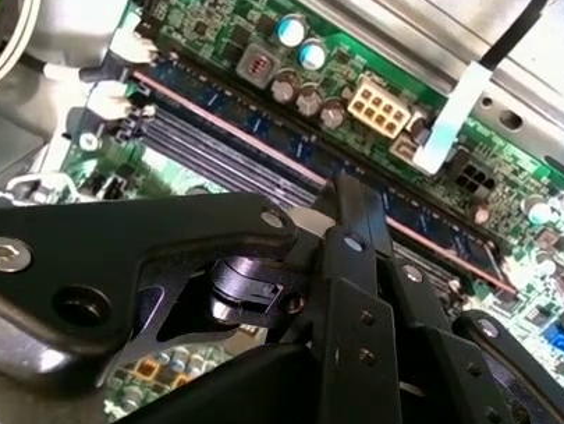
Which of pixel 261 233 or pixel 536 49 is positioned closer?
pixel 261 233

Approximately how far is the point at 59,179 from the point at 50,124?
0.026 metres

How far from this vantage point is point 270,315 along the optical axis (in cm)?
11.2

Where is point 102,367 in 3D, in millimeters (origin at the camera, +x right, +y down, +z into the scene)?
(-22, 19, 69)

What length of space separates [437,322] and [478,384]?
0.075ft

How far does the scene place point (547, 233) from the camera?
0.656 ft

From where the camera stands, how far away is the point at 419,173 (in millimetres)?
195

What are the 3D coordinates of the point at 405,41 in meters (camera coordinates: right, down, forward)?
(0.042, -0.058, 0.187)

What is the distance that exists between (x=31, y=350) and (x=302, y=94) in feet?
0.423

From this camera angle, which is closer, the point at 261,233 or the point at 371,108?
the point at 261,233

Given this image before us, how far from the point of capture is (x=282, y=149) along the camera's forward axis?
0.169 m

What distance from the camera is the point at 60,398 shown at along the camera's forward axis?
69 millimetres

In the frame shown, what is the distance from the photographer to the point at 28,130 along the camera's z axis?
0.705ft

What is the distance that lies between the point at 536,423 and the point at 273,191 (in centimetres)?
12.2

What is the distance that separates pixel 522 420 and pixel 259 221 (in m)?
0.064

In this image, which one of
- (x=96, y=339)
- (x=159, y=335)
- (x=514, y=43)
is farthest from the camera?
(x=514, y=43)

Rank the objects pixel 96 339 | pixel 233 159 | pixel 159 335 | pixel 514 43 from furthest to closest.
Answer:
1. pixel 233 159
2. pixel 514 43
3. pixel 159 335
4. pixel 96 339

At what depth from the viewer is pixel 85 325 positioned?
0.233 feet

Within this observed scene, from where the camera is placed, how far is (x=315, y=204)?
0.154 m

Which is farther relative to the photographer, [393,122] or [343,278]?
[393,122]

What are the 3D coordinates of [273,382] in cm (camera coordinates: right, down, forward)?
(-0.1, 2.5, 7.9)

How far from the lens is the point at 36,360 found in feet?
0.217
